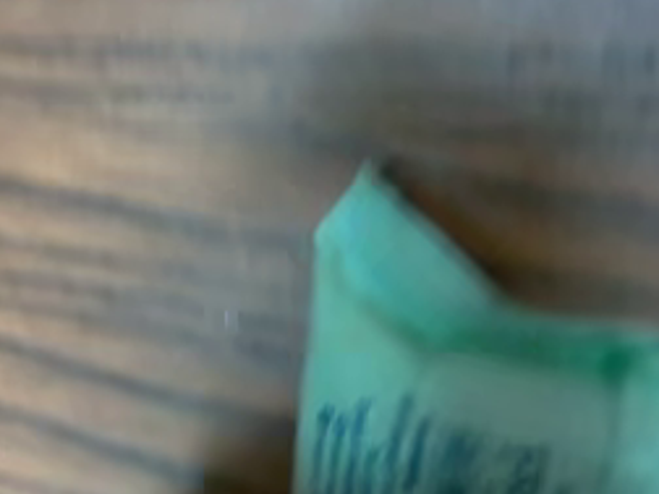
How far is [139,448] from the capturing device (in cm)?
10.9

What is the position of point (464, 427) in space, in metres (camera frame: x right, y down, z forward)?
(0.015, 0.021, 0.098)

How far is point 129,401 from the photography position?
108mm

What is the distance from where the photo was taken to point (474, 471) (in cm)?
9.8

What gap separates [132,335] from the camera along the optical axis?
0.353 feet

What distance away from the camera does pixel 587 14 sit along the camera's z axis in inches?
3.91

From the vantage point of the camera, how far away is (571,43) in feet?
0.33

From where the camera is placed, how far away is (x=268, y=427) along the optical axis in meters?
0.11

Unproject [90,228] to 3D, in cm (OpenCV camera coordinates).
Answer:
(-3.1, -0.2, 10.7)

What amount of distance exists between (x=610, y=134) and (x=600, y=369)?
0.086 ft

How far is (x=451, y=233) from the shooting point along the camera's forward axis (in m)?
0.10

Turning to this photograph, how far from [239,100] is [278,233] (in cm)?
1.7

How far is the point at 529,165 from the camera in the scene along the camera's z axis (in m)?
0.10

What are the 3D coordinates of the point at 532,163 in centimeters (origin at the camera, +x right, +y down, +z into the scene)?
(2.2, -0.9, 10.1)

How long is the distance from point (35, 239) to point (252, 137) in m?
0.03

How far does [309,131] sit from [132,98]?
2.3cm
